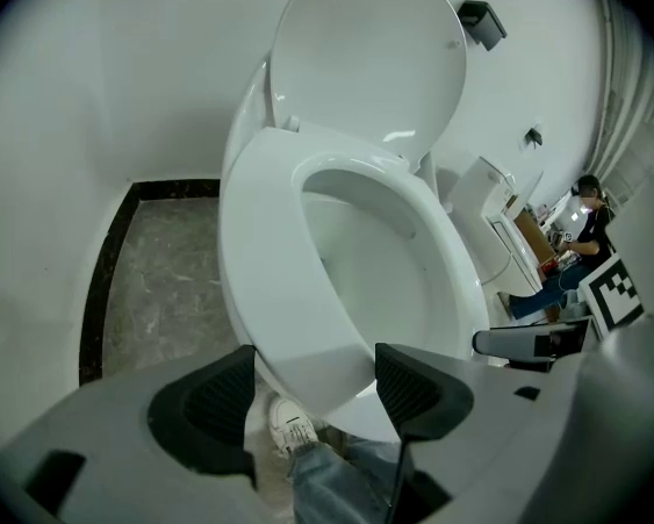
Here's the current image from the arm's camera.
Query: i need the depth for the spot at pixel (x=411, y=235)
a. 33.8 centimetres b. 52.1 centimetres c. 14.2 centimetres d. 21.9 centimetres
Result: a. 33.8 centimetres
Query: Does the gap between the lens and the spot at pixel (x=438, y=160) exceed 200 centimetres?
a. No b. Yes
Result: a. No
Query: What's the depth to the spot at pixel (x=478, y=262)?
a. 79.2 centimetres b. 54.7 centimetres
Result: a. 79.2 centimetres
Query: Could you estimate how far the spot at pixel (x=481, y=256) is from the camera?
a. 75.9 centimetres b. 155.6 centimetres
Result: a. 75.9 centimetres
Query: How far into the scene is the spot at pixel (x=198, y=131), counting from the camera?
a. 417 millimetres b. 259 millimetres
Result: a. 417 millimetres
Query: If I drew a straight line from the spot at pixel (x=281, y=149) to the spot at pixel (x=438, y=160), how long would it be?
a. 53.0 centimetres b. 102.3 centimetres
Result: b. 102.3 centimetres
